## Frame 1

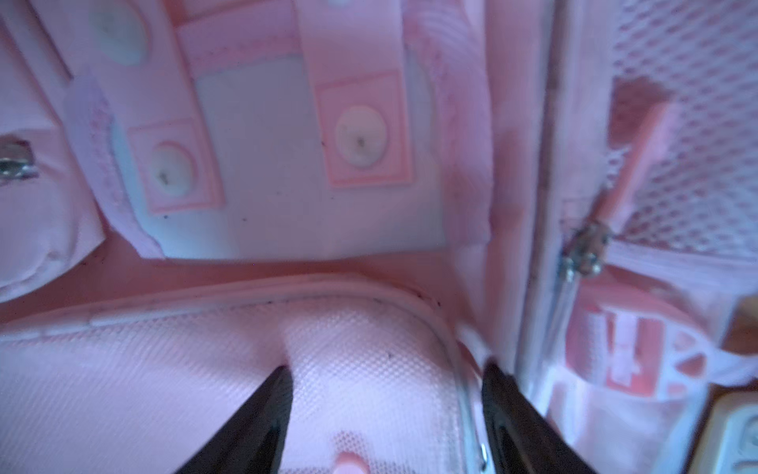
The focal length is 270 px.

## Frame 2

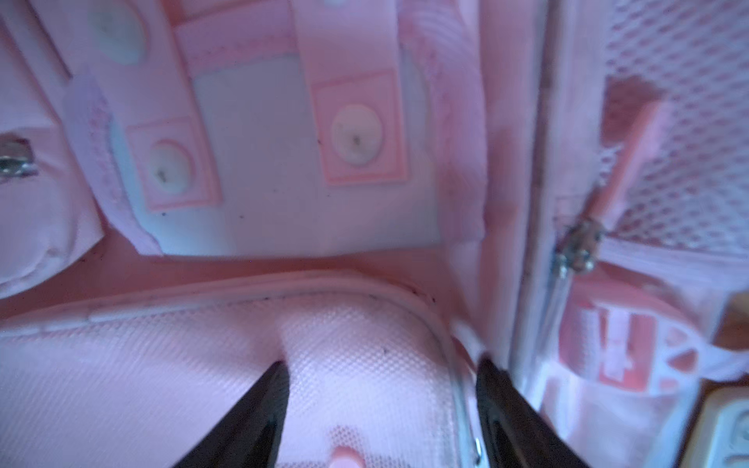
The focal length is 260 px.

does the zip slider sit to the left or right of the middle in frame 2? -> right
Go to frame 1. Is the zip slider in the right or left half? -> right
